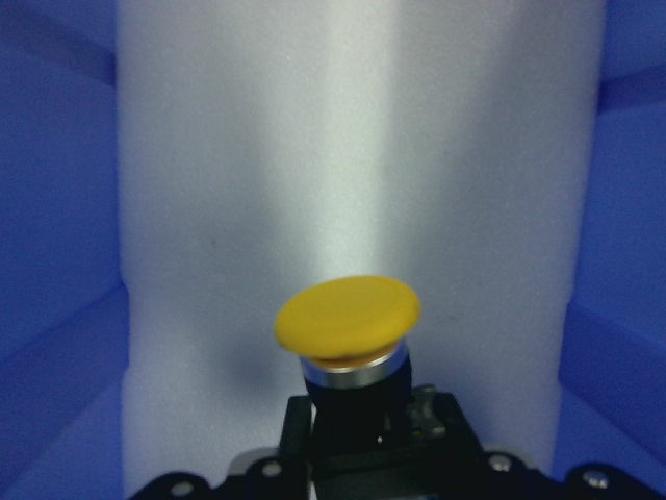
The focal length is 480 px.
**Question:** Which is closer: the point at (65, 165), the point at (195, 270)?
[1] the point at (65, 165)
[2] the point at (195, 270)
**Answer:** [1] the point at (65, 165)

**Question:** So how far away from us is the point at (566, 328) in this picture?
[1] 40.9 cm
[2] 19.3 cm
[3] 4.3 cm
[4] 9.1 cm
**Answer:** [2] 19.3 cm

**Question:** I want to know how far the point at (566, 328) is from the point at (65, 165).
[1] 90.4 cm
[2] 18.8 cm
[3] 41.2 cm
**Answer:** [2] 18.8 cm

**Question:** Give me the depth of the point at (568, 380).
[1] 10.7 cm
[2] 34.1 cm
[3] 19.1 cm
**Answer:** [3] 19.1 cm

